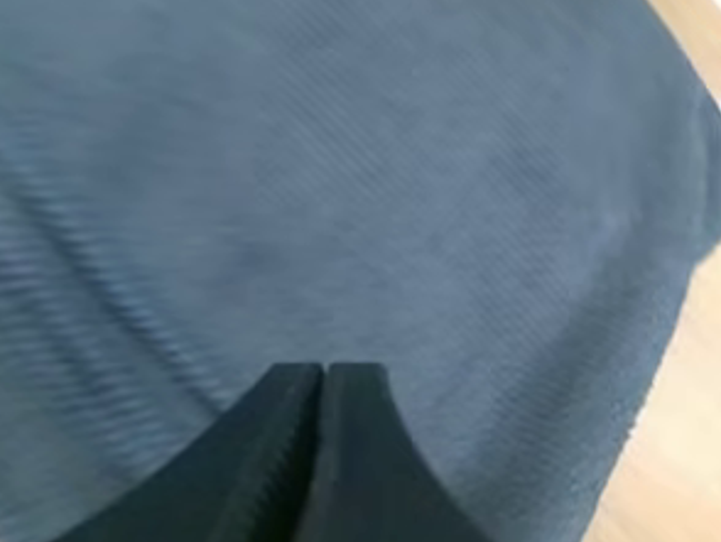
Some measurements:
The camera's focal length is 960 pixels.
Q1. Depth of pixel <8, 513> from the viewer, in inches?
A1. 6.6 in

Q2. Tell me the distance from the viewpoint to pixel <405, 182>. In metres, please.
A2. 0.210 m

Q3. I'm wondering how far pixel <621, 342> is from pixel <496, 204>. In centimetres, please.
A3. 4.4 cm

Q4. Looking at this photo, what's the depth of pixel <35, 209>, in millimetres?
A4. 174 mm

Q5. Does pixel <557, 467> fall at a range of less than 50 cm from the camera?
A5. Yes

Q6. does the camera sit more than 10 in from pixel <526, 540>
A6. No

